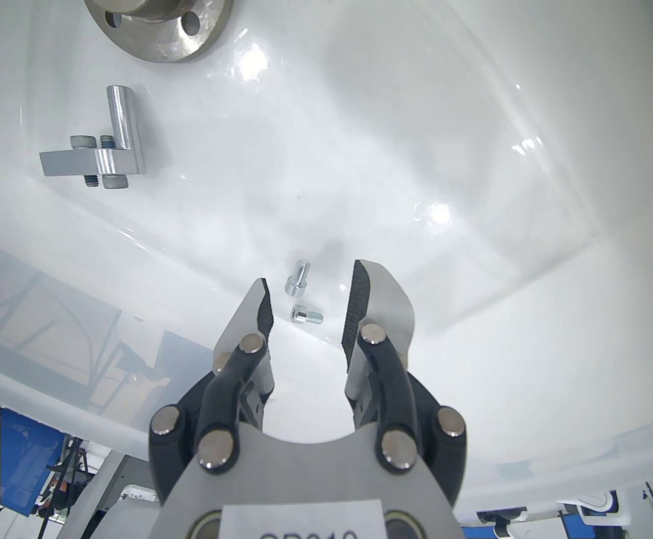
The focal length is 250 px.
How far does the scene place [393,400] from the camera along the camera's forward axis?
6.7 centimetres

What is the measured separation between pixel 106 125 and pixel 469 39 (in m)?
0.161

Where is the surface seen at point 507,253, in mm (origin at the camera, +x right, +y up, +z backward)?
(106, 8, -133)

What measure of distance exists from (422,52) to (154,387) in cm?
36.7

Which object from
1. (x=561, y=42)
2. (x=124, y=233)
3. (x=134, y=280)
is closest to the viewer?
(x=561, y=42)

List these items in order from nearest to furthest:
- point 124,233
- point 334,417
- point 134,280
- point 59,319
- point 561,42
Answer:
point 561,42
point 124,233
point 134,280
point 59,319
point 334,417

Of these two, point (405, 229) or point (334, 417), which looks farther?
point (334, 417)

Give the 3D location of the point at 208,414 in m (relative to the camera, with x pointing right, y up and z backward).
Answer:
(-0.029, -0.039, -0.065)

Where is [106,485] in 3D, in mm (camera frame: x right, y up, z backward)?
(-332, -341, -356)

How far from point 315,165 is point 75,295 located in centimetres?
22.1

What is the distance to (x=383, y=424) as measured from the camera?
0.062 metres

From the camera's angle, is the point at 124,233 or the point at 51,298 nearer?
the point at 124,233

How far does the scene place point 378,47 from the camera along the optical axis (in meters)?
0.085

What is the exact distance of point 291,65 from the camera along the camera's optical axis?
91 mm

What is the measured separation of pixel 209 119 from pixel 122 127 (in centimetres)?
3.8

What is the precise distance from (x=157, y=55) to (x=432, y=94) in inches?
4.21

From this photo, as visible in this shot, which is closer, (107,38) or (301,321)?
(107,38)

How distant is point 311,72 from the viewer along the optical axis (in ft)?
0.301

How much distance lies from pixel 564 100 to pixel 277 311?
0.624ft

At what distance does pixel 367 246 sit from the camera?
141mm

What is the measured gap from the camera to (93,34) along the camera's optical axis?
0.088 m

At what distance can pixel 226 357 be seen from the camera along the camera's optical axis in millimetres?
84

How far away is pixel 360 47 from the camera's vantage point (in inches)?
3.36
